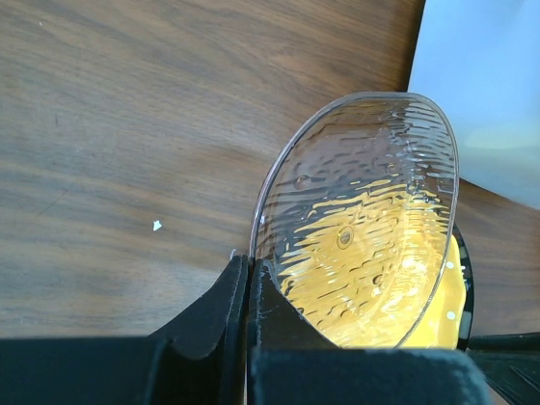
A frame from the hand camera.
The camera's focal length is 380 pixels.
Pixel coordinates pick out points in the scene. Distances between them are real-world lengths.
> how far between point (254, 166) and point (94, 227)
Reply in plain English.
The distance separating point (254, 166) and point (94, 227) is roughly 121 mm.
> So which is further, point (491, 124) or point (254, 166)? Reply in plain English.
Of point (491, 124) and point (254, 166), the more distant from the viewpoint is point (254, 166).
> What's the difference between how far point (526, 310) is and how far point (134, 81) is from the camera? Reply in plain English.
The range offset of point (526, 310) beyond point (134, 81) is 177 mm.
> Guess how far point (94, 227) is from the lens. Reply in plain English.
Along the camera's viewing axis, point (94, 227) is 248 mm out.
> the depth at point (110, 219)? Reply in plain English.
From where the picture was taken, point (110, 219) is about 251 mm away.
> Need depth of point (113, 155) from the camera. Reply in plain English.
The photo places point (113, 155) at a depth of 252 mm.
